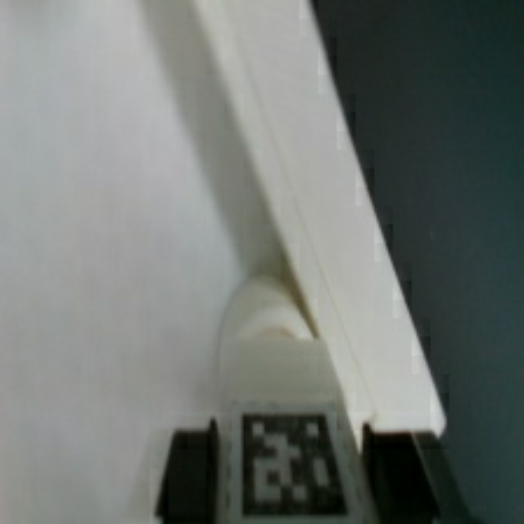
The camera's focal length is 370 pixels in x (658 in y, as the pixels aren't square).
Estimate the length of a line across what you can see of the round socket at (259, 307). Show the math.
True size ≈ 2.7 cm
Opposite edges: (228, 306), (298, 309)
Apparent size = √((298 - 228)² + (309 - 306)²) = 70 px
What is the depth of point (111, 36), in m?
0.124
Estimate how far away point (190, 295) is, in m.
0.138
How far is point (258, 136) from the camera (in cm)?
11.1
